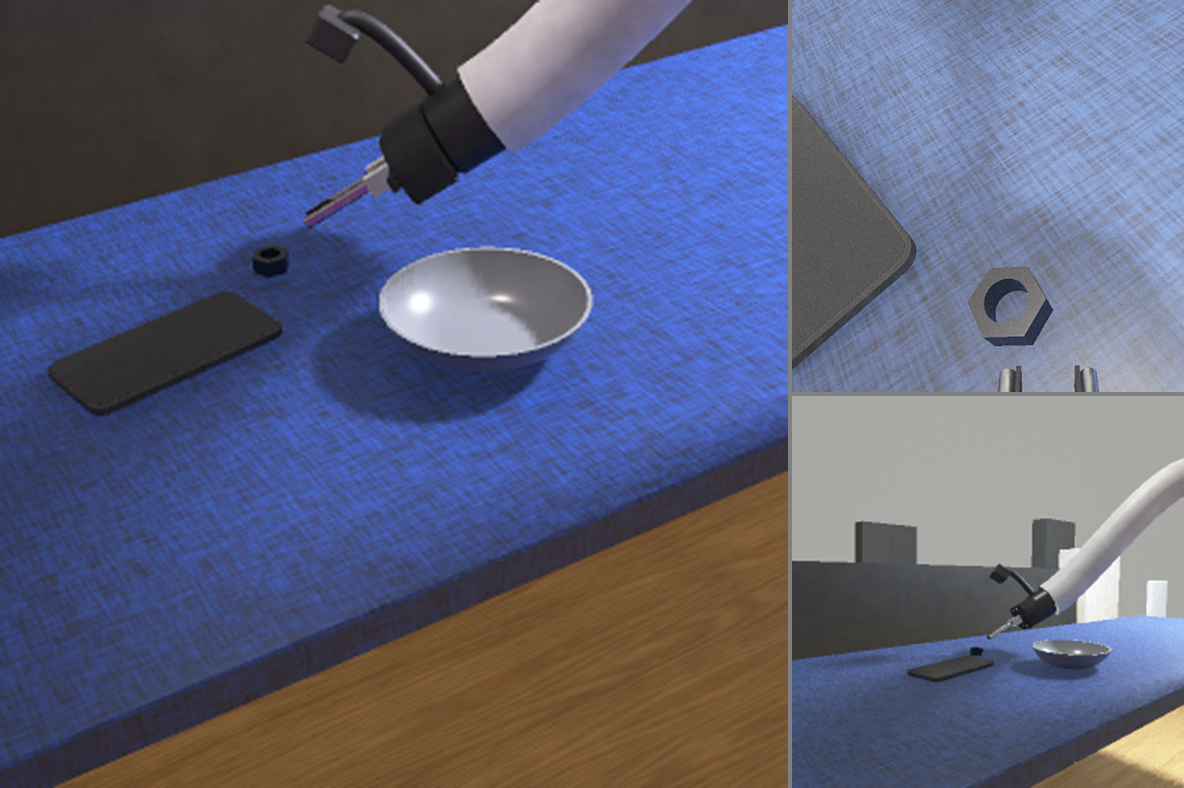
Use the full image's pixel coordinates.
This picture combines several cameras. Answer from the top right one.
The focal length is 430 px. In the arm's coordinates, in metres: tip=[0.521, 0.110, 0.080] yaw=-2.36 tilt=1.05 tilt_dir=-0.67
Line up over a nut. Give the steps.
Nut: pixel (992, 297)
Where the gripper would land if lowered straight down: (1067, 391)
Offset right in the picture ~ -0.026 m
Offset up in the picture ~ 0.033 m
Picture right, in the arm's axes = (cos(yaw), sin(yaw)) = (cos(-2.36), sin(-2.36)) = (-0.710, -0.704)
Picture up, in the arm's axes = (-sin(yaw), cos(yaw)) = (0.704, -0.710)
Move = offset right * picture right + offset up * picture up = -0.026 * (-0.710, -0.704) + 0.033 * (0.704, -0.710) = (0.042, -0.005) m
New position = tip + move = (0.521, 0.110) + (0.042, -0.005) = (0.563, 0.105) m
Distance to move = sqrt(0.042**2 + (-0.005)**2) = 0.042 m
Lined up to begin with (within 0.02 m)? 0.042 >= 0.02, so no
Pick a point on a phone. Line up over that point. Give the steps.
Phone: pixel (794, 233)
Where the gripper would land if lowered straight down: (1067, 391)
Offset right in the picture ~ -0.125 m
Offset up in the picture ~ 0.072 m
Picture right, in the arm's axes = (cos(yaw), sin(yaw)) = (cos(-2.36), sin(-2.36)) = (-0.710, -0.704)
Picture up, in the arm's axes = (-sin(yaw), cos(yaw)) = (0.704, -0.710)
Move = offset right * picture right + offset up * picture up = -0.125 * (-0.710, -0.704) + 0.072 * (0.704, -0.710) = (0.139, 0.037) m
New position = tip + move = (0.521, 0.110) + (0.139, 0.037) = (0.660, 0.147) m
Distance to move = sqrt(0.139**2 + 0.037**2) = 0.144 m
Lined up to begin with (within 0.02 m)? 0.144 >= 0.02, so no
